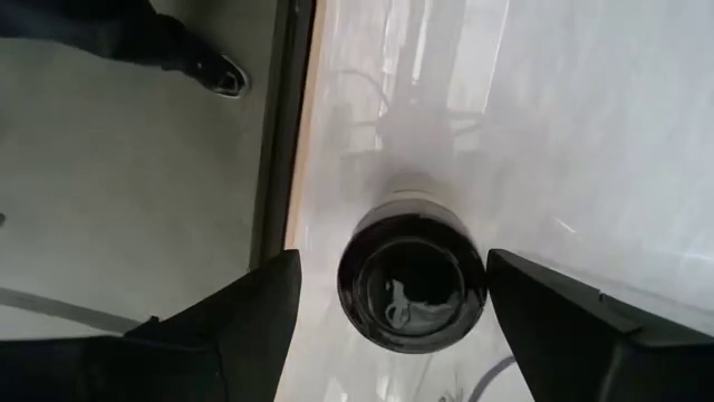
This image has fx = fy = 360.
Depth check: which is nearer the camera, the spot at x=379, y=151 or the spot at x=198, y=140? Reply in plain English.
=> Should be the spot at x=379, y=151.
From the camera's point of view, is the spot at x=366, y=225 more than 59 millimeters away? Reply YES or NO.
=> YES
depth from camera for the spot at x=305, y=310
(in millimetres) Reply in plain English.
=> Roughly 235 millimeters.
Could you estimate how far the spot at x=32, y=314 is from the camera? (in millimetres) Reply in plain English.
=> Depth: 1164 millimeters.
